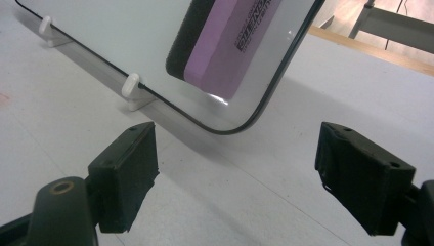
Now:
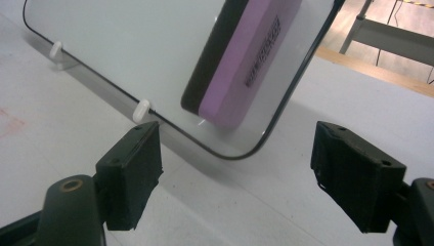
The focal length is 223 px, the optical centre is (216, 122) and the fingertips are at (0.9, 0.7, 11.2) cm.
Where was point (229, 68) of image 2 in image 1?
[217, 24]
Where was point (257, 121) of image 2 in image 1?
[251, 92]
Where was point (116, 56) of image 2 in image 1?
[105, 29]
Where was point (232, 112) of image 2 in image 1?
[222, 78]
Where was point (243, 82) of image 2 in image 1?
[234, 43]
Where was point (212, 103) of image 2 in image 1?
[198, 63]
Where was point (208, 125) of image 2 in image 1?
[199, 98]
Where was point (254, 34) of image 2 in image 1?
out of view
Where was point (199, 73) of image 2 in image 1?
[184, 32]
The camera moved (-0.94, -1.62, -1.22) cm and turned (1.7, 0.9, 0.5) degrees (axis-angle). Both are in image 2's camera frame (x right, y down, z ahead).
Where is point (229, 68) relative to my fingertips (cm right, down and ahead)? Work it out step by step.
Same point in image 1: (217, 24)
Lens distortion: small
With the camera's turn undone = (217, 24) rotated by (-1.7, -0.9, -0.5) degrees = (213, 32)
Shift in y = 32 - 68 = -36 px
Pixels from centre = 32 - 122 = -90 px
Depth = (focal length * move down - pixels from centre * move ahead) / shift = (223 * (-1.62) - (-90) * (-1.22)) / (-36) = (-361.26 - 109.8) / (-36) = -471.06 / (-36) = 13.1 cm
Right of the camera = (x - centre x) * depth / focal length = (229 - 216) * 13.1 / 223 = 0.8 cm
Down from the camera = (y - centre y) * depth / focal length = (68 - 122) * 13.1 / 223 = -3.2 cm
Offset = (right, down, depth) - fingertips = (0.8, -3.2, 13.1) - (0.9, 0.7, 11.2) = (-0.1, -3.9, 1.9) cm
Between the fingers? no
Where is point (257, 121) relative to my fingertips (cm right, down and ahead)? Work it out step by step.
Same point in image 1: (251, 92)
Lens distortion: small
With the camera's turn undone = (251, 92) rotated by (-1.7, -0.9, -0.5) degrees = (247, 98)
Shift in y = 98 - 121 = -23 px
Pixels from centre = 98 - 122 = -24 px
Depth = (focal length * move down - pixels from centre * move ahead) / shift = (223 * (-1.62) - (-24) * (-1.22)) / (-23) = (-361.26 - 29.28) / (-23) = -390.54 / (-23) = 17.0 cm
Right of the camera = (x - centre x) * depth / focal length = (257 - 216) * 17.0 / 223 = 3.1 cm
Down from the camera = (y - centre y) * depth / focal length = (121 - 122) * 17.0 / 223 = -0.1 cm
Offset = (right, down, depth) - fingertips = (3.1, -0.1, 17.0) - (0.9, 0.7, 11.2) = (2.2, -0.8, 5.8) cm
Between the fingers? no
